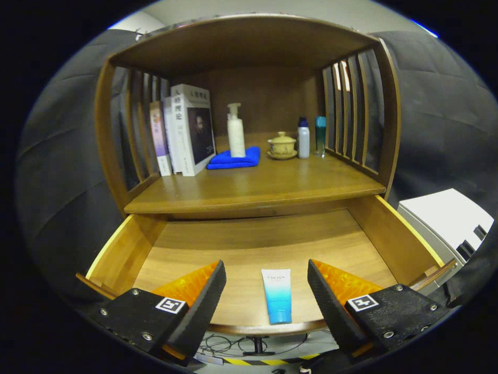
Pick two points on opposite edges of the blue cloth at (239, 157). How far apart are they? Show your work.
True span ≈ 13.8 cm
Edges: (210, 161), (259, 155)
Span in the image = √((259 − 210)² + (161 − 155)²) = 49 px
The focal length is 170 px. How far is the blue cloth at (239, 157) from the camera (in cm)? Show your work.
Depth = focal length × true span / span in the image = 170 × 13.8 / 49 = 47.9 cm
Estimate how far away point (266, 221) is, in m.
0.402
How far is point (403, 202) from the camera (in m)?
0.456
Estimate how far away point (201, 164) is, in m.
0.442
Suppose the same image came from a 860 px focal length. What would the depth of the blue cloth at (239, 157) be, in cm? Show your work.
Depth = focal length × true span / span in the image = 860 × 13.8 / 49 = 242.2 cm
